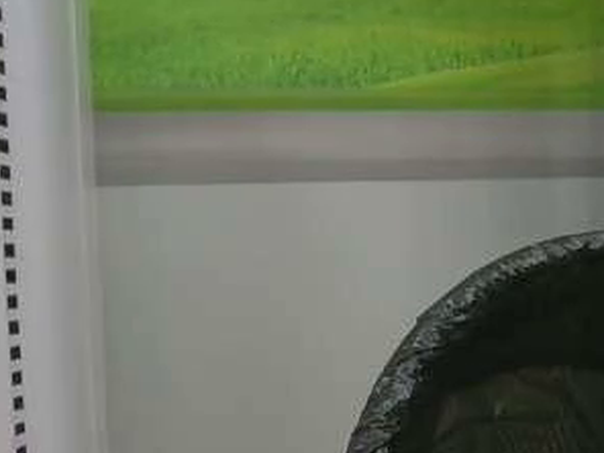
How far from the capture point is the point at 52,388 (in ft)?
1.451

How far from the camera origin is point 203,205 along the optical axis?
38.22 inches

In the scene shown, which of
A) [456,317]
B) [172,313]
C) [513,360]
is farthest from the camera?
[172,313]

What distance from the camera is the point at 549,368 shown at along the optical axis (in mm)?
265

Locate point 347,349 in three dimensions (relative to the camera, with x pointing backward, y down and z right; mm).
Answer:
(-989, 155, 57)

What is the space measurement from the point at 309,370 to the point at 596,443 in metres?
0.729

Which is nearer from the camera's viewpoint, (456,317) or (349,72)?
(456,317)

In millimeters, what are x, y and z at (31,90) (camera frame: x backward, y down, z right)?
(-447, -72, -146)

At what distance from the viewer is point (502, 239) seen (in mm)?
1019

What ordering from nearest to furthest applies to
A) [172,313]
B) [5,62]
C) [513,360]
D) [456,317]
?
1. [456,317]
2. [513,360]
3. [5,62]
4. [172,313]

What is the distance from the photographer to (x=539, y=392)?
10.37 inches

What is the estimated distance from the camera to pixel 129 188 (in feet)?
3.145

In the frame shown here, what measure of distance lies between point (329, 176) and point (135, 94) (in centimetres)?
24.7

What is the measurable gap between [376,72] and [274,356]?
1.205 feet

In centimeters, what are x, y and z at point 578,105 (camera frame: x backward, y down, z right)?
(-104.9, -15.2, 35.2)

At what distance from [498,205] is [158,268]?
1.419 ft

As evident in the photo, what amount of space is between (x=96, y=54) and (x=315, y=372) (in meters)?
0.453

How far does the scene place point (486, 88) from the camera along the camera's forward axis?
40.60 inches

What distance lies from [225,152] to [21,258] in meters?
0.554

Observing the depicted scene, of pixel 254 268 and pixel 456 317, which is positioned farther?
pixel 254 268

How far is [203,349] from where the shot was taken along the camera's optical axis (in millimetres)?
963

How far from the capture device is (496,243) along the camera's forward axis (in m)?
1.015

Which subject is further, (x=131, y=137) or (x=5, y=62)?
(x=131, y=137)
